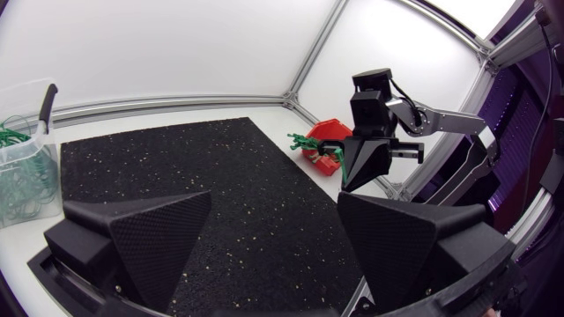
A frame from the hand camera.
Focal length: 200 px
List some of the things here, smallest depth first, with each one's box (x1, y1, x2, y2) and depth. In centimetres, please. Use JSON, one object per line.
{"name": "black speckled rubber mat", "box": [61, 118, 361, 316], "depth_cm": 35.8}
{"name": "red plastic bin", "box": [302, 119, 352, 176], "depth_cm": 78.2}

